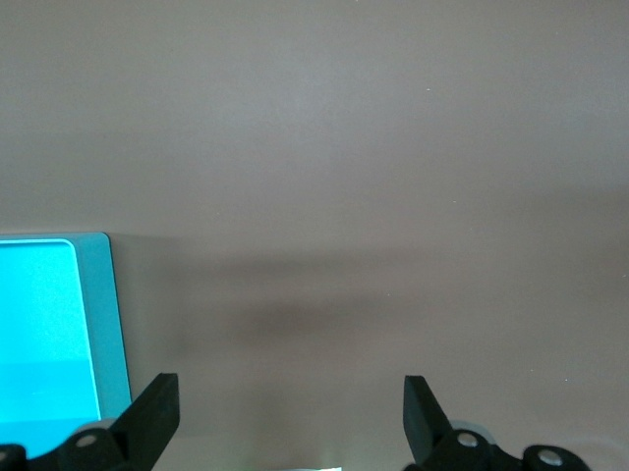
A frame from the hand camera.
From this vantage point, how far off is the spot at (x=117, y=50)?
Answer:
Looks like 510 mm.
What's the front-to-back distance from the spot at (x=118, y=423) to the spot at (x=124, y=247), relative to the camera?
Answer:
That's about 448 mm.
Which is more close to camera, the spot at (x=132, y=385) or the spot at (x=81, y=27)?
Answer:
The nearer one is the spot at (x=81, y=27).
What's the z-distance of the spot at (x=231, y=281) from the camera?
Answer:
About 578 mm from the camera.
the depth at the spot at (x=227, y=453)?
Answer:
The spot at (x=227, y=453) sits about 636 mm away.
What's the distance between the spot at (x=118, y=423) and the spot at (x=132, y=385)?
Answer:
That's roughly 572 mm.
